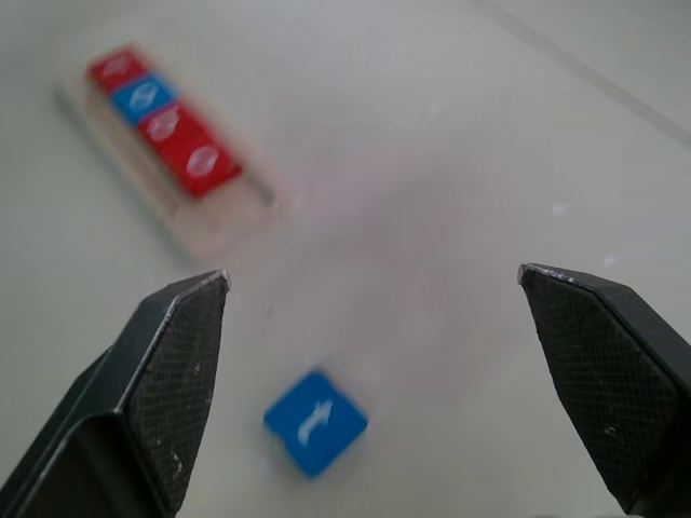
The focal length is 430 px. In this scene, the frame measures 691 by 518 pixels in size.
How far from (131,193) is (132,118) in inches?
1.91

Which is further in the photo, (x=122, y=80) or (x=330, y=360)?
(x=122, y=80)

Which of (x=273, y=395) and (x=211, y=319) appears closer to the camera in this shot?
(x=211, y=319)

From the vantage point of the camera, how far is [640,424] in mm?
63

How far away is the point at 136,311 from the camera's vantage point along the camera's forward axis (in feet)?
0.237

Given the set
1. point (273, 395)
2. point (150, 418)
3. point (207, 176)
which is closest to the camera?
point (150, 418)

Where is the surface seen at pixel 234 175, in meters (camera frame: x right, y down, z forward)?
(-0.059, -0.046, 0.237)

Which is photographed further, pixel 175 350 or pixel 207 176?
pixel 207 176

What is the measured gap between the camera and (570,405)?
83mm

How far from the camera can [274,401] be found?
0.182m

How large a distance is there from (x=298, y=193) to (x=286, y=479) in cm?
14.2

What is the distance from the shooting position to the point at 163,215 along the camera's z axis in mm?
227

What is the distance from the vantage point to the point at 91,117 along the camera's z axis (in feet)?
0.860

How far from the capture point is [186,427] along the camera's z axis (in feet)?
0.235

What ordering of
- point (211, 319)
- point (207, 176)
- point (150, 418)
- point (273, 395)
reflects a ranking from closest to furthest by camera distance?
point (150, 418) → point (211, 319) → point (273, 395) → point (207, 176)

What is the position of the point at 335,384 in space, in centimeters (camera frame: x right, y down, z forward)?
(-0.2, 5.5, 18.5)

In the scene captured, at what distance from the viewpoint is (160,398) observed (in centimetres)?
6.4

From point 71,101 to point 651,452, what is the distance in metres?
0.326

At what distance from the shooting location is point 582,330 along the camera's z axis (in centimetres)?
7.7

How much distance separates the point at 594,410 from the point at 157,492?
0.240ft

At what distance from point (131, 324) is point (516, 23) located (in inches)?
13.41

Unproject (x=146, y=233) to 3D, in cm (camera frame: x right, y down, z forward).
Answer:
(-10.2, -1.3, 22.3)

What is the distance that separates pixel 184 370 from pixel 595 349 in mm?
71
